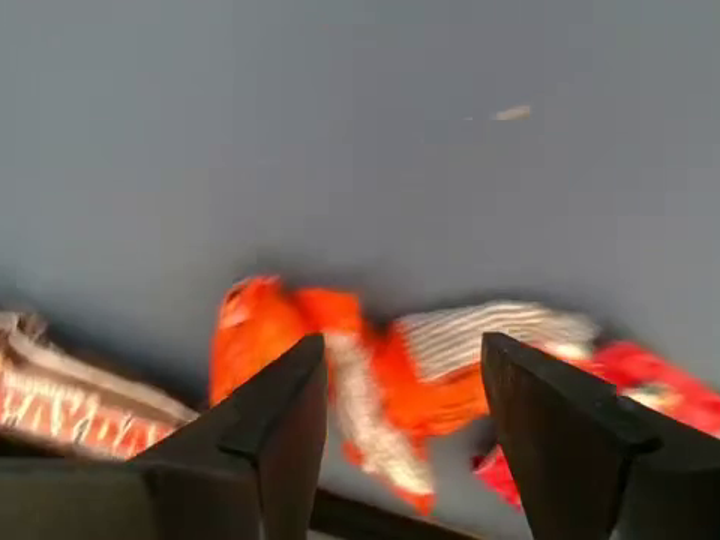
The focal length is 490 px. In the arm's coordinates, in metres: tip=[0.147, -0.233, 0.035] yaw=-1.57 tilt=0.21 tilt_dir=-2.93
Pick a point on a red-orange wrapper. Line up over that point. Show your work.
Red-orange wrapper: at (368, 368)
Where the gripper would land: (384, 266)
Offset right in the image ≈ -0.006 m
Offset up in the image ≈ -0.025 m
Image right, in the arm's axes = (cos(yaw), sin(yaw)) = (cos(-1.57), sin(-1.57)) = (0.001, -1.000)
Image up, in the arm's axes = (-sin(yaw), cos(yaw)) = (1.000, 0.001)
Move = offset right × image right + offset up × image up = -0.006 × (0.001, -1.000) + (-0.025) × (1.000, 0.001) = (-0.025, 0.006) m
Goal = tip + move = (0.147, -0.233) + (-0.025, 0.006) = (0.122, -0.227) m
Distance to move = √((-0.025)² + 0.006²) = 0.026 m
Lined up to begin with (within 0.02 m)? 0.026 ≥ 0.02, so no
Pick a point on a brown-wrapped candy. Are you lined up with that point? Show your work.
Brown-wrapped candy: at (39, 396)
Where the gripper would land: (384, 266)
Offset right in the image ≈ -0.106 m
Offset up in the image ≈ -0.034 m
Image right, in the arm's axes = (cos(yaw), sin(yaw)) = (cos(-1.57), sin(-1.57)) = (0.001, -1.000)
Image up, in the arm's axes = (-sin(yaw), cos(yaw)) = (1.000, 0.001)
Move = offset right × image right + offset up × image up = -0.106 × (0.001, -1.000) + (-0.034) × (1.000, 0.001) = (-0.034, 0.106) m
Goal = tip + move = (0.147, -0.233) + (-0.034, 0.106) = (0.113, -0.127) m
Distance to move = √((-0.034)² + 0.106²) = 0.111 m
Lined up (within 0.02 m)? 0.111 ≥ 0.02, so no
